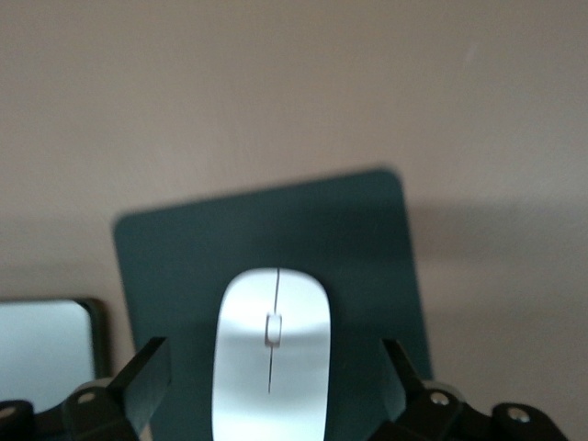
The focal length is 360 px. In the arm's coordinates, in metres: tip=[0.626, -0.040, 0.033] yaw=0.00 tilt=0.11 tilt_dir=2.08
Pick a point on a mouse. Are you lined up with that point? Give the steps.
Mouse: pixel (273, 344)
Spot straight below the gripper: (278, 346)
Error right in the image: about -0.003 m
Error up in the image: about 0.001 m
Image right, in the arm's axes = (cos(yaw), sin(yaw)) = (cos(0.00), sin(0.00)) = (1.000, 0.000)
Image up, in the arm's axes = (-sin(yaw), cos(yaw)) = (0.000, 1.000)
Move = error right * image right + error up * image up = -0.003 * (1.000, 0.000) + 0.001 * (0.000, 1.000) = (-0.003, 0.001) m
Target = tip + move = (0.626, -0.040) + (-0.003, 0.001) = (0.623, -0.039) m
Length of the move = sqrt((-0.003)^2 + 0.001^2) = 0.003 m
Lined up (within 0.02 m)? 0.003 < 0.02, so yes
